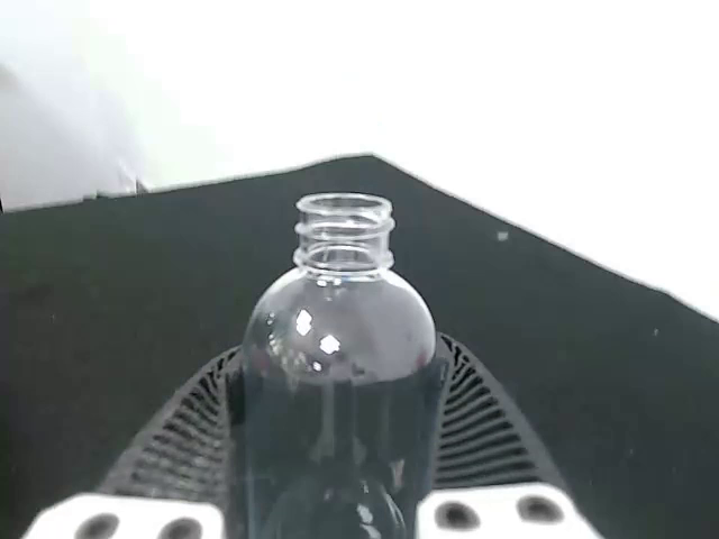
- less depth (point (25, 125) vs point (649, 100)): point (649, 100)
- distance between point (100, 142) and point (127, 99) (cm): 27
- est. distance point (249, 152) to point (649, 100) (cm): 50
- estimated depth of point (127, 99) (cm): 93
- point (508, 33) z-depth (cm): 35
- point-to-point distance point (116, 119)–point (508, 33) (cm): 88
